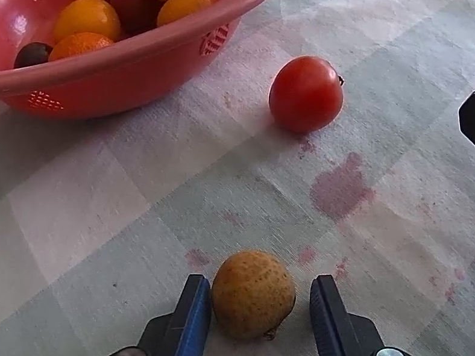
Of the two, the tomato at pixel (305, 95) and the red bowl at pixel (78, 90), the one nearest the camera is the red bowl.
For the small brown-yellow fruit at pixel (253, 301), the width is 26 mm.
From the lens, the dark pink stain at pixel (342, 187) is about 151 mm away.
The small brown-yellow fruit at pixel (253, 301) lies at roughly 104 mm from the camera.
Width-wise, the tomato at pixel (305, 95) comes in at 35 mm.
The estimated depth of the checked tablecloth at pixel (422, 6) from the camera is 230 mm.
